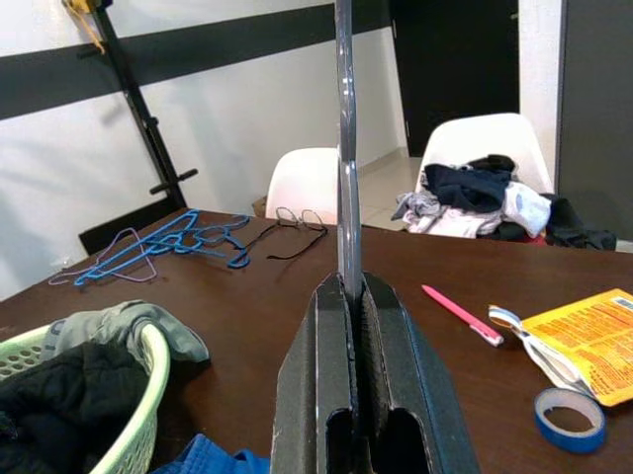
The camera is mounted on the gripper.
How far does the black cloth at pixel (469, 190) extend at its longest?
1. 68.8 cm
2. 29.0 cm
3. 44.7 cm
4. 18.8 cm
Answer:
4. 18.8 cm
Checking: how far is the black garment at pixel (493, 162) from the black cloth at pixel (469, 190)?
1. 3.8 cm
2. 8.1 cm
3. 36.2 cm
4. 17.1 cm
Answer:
4. 17.1 cm
